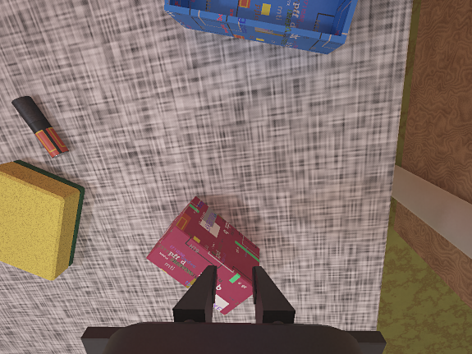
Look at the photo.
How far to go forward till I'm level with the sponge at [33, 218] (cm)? 7.4 cm
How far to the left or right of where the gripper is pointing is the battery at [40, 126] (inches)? left: 6.4 in
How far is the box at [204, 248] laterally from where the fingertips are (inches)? left: 0.9 in
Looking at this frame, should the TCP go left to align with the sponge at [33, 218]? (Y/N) Y
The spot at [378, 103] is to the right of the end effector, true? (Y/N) Y
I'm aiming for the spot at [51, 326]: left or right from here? left
